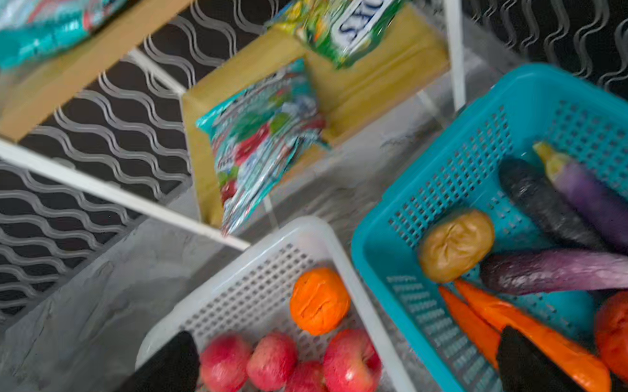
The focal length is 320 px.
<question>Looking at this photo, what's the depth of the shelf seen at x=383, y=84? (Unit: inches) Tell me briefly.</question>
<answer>Around 11.6 in.</answer>
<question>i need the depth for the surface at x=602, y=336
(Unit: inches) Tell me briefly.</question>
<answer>The depth is 9.7 in.</answer>
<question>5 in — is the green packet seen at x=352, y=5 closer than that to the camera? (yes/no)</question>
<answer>no</answer>
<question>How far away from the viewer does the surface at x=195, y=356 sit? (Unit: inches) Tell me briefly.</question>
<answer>Maybe 4.0 in.</answer>
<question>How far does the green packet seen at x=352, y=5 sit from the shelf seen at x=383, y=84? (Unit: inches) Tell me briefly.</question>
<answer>That's roughly 3.3 in.</answer>
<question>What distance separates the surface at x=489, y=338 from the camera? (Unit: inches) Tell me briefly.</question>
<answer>The surface at x=489, y=338 sits about 12.0 in away.</answer>
